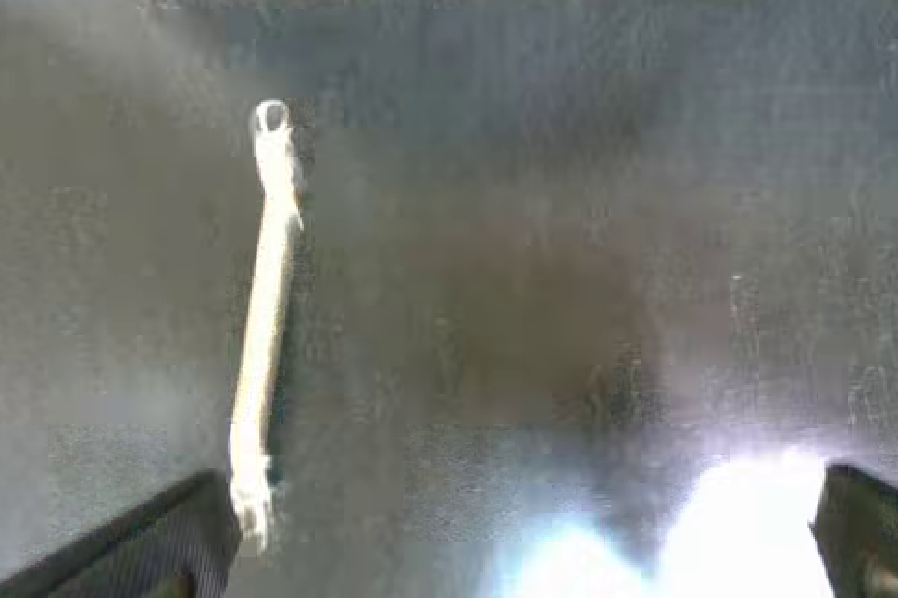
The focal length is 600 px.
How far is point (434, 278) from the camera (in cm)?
29.5
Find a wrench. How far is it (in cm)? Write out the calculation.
Position in the image: (282, 226)
Opposite edges: (252, 539), (281, 103)
Apparent size = sqrt((281 - 252)**2 + (539 - 103)**2) = 437 px
Actual size ~ 22.9 cm
Distance from the camera = focal length * actual size / apparent size = 600 * 22.9 / 437 = 31.4 cm
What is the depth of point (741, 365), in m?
0.26
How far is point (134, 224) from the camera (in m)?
0.34
